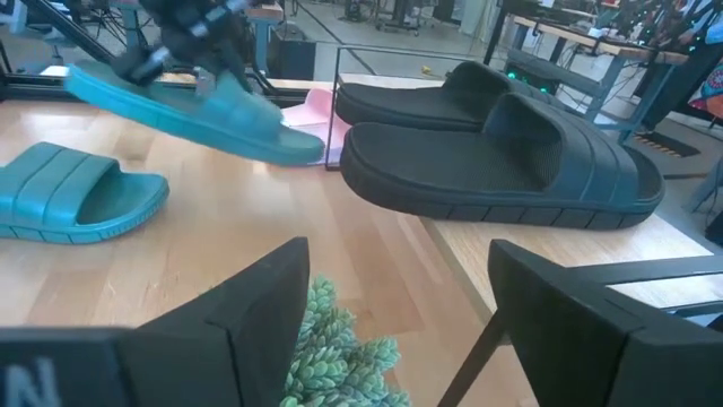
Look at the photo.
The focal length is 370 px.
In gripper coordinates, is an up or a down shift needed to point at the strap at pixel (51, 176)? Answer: down
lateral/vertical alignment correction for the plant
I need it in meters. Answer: 0.02 m to the left, then 0.08 m down
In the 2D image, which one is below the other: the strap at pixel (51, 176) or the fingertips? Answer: the fingertips
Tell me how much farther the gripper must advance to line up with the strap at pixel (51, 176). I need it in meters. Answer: 0.25 m
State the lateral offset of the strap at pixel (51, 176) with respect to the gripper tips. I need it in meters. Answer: 0.32 m to the left
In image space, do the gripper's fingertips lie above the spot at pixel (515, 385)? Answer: yes
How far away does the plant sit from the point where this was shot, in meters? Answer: 0.16 m
